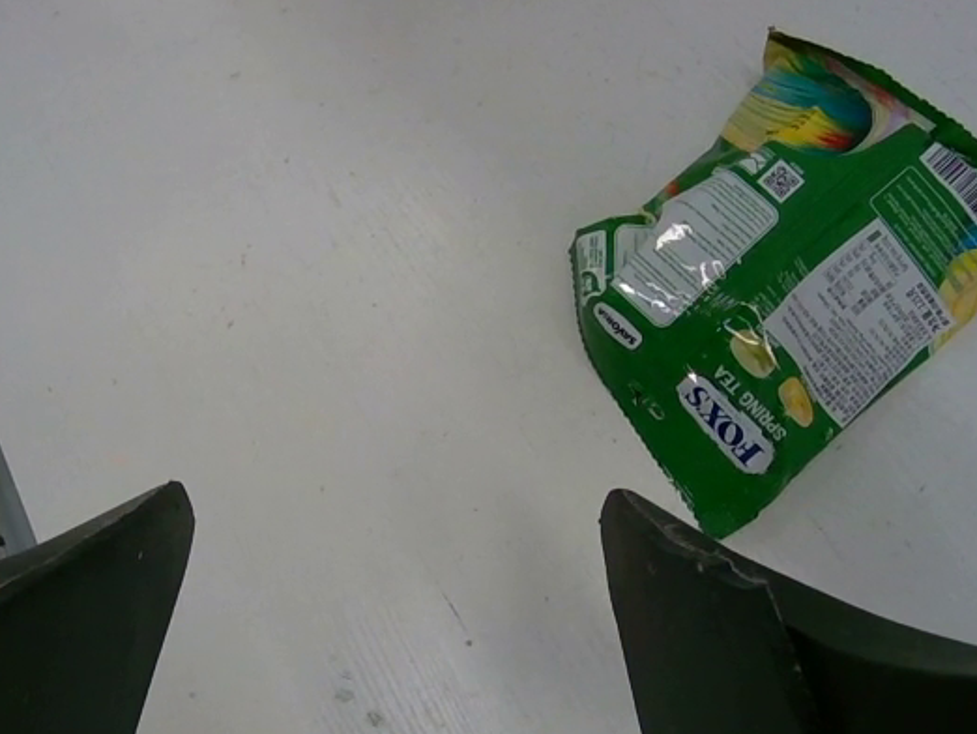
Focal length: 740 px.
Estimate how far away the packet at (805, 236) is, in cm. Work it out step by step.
Real size ≈ 15.7 cm
Edge pixels: (620, 403), (941, 114)
Apparent size = √((941 − 620)² + (403 − 114)²) = 432 px
Depth = focal length × real size ÷ apparent size = 740 × 15.7 ÷ 432 = 26.9 cm
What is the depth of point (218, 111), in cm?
38.8
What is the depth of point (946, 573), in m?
0.25
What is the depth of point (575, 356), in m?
0.31
